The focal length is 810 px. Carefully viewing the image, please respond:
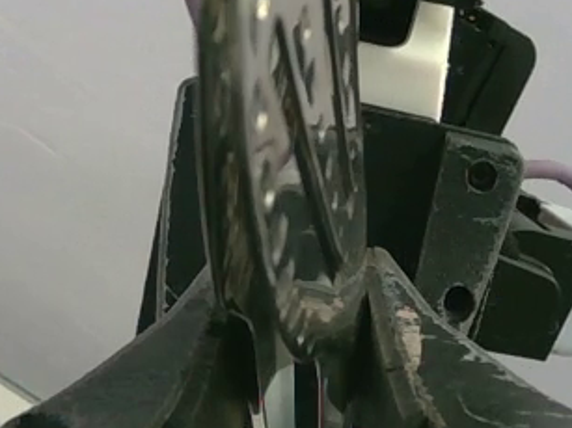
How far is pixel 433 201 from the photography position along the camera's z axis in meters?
0.206

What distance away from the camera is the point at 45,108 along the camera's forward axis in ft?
2.389

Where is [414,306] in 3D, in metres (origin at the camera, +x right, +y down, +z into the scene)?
(0.018, 0.013, 0.112)

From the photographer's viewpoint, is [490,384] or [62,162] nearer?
[490,384]

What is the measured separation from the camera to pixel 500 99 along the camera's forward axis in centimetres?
30.6

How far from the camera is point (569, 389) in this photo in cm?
76.3

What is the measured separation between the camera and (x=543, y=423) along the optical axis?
0.072 m

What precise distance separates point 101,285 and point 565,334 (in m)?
0.503

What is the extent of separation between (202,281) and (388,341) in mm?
35

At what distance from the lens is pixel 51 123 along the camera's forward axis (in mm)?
730

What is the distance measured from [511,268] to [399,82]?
0.113 m

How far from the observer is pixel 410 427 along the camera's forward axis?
74 mm

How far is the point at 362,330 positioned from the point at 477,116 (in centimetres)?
19.5

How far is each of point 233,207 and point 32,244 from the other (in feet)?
2.284

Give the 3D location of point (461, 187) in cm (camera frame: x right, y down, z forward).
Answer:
(4.5, -0.7, 20.4)

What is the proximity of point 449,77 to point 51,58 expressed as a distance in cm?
51.8

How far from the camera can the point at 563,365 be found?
756 mm

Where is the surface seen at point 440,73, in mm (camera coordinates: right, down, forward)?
(44, -40, 227)

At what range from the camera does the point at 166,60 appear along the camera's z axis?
0.713m
